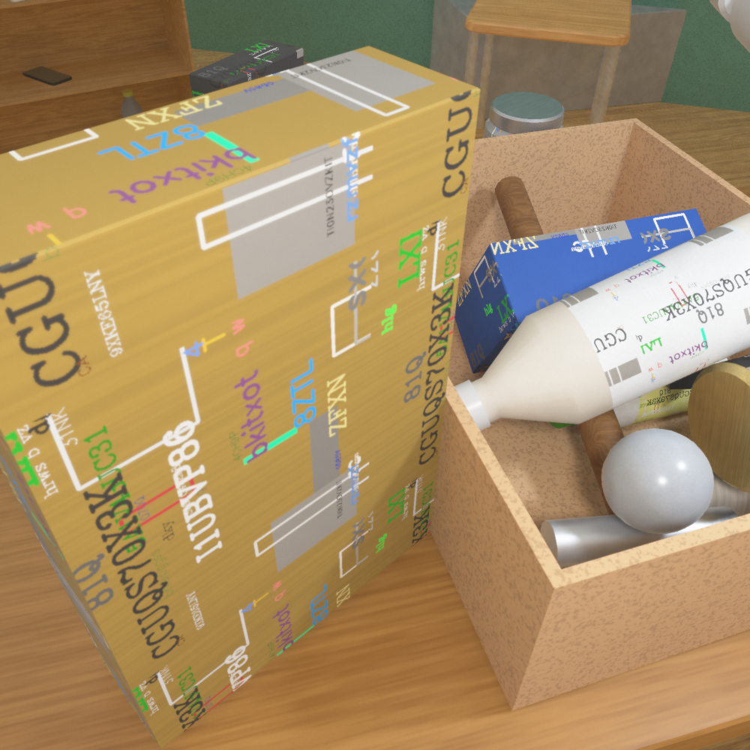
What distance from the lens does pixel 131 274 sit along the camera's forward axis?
200 millimetres

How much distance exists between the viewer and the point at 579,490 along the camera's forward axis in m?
0.48

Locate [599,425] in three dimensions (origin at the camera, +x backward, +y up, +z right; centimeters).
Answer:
(-44.4, -3.2, 14.0)

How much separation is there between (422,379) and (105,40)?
234.0 cm

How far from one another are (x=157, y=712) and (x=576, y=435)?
326 mm

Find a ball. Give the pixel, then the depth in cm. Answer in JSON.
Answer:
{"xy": [657, 481], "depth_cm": 36.1}

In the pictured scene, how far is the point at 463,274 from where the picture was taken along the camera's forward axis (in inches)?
26.01

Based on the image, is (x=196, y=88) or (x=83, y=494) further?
(x=196, y=88)

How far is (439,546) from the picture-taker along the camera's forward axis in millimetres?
442

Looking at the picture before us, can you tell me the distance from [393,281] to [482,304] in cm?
23.7

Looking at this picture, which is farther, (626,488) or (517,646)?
(626,488)

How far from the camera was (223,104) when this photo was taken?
0.25m

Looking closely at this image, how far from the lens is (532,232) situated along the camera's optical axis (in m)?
0.55

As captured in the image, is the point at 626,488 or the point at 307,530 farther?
the point at 626,488

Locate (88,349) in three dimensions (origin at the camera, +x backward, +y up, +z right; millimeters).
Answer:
(-203, 7, -82)

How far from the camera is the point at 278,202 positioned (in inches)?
8.81

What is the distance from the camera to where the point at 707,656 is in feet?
1.30

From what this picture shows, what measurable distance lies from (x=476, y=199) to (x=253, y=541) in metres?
0.42
